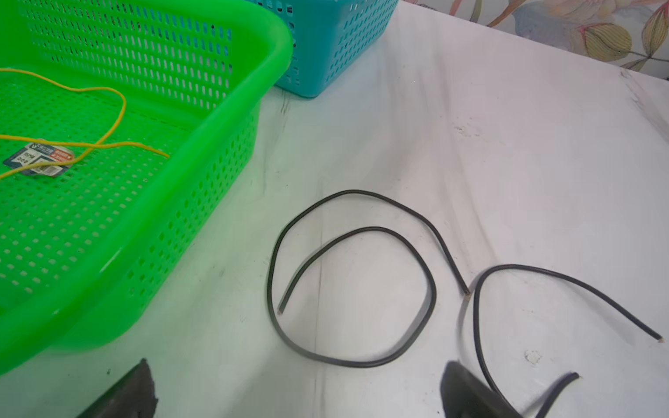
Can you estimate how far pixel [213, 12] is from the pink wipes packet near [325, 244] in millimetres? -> I can't spot any pink wipes packet.
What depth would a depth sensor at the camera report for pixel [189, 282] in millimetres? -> ~183 millimeters
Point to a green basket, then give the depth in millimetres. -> [273, 48], 185 millimeters
